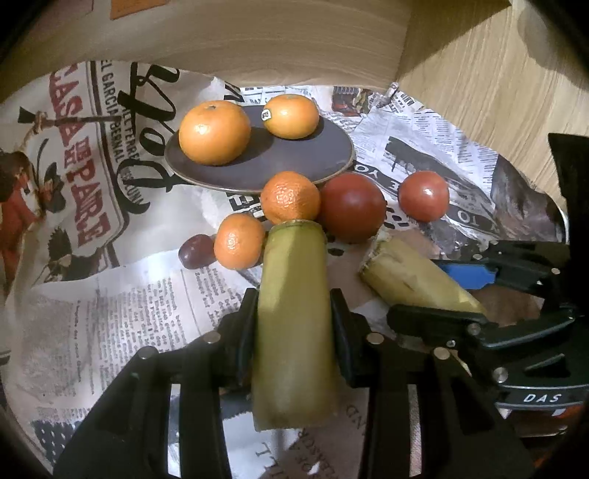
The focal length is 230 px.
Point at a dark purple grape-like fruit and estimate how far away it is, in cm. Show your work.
Position in the image: (196, 251)
Endpoints: (193, 235), (198, 268)
Span in the image = sqrt((198 - 193)^2 + (268 - 235)^2) = 33 px
Actual span: about 2.0 cm
Depth = focal length * actual span / span in the image = 230 * 2.0 / 33 = 13.9 cm
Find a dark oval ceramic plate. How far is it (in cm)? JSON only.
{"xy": [294, 158], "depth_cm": 21.4}
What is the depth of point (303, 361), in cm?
7.5
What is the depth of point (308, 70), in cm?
31.0
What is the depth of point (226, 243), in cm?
11.8
